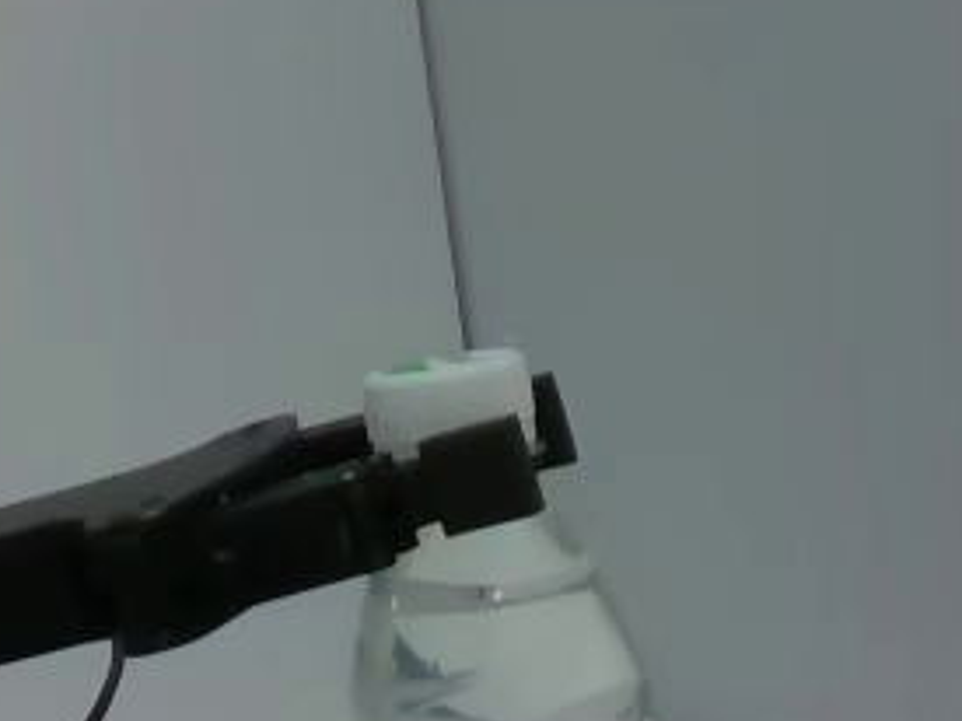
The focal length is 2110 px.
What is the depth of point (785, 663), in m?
0.787
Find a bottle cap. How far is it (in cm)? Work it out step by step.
Location: (418, 400)
Edges: (364, 409), (531, 394)
Span in the image = sqrt((531 - 364)**2 + (409 - 394)**2) = 168 px
Physical span ~ 3.4 cm
Distance from the camera = focal length * physical span / span in the image = 2110 * 3.4 / 168 = 42.7 cm
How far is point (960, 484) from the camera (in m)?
0.689
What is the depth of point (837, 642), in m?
0.760
